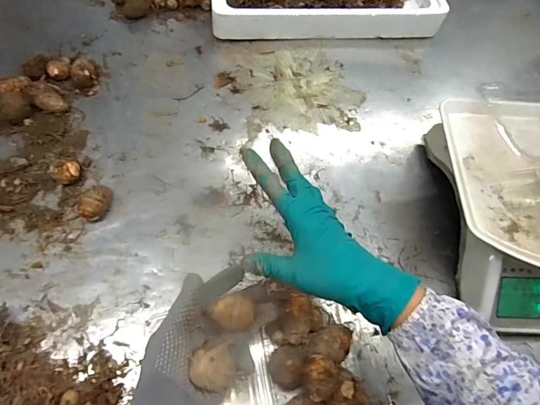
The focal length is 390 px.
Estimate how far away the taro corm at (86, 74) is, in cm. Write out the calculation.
Endpoints: (84, 56), (84, 93)
Real size: about 6.3 cm
Size in pixels = 93 - 56 = 37 px
Distance from the camera = focal length * real size / size in pixels = 390 * 6.3 / 37 = 66.4 cm
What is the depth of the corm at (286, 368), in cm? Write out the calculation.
Endpoints: (286, 345), (286, 391)
Real size: about 5.4 cm
Size in pixels = 391 - 345 = 46 px
Distance from the camera = focal length * real size / size in pixels = 390 * 5.4 / 46 = 45.8 cm
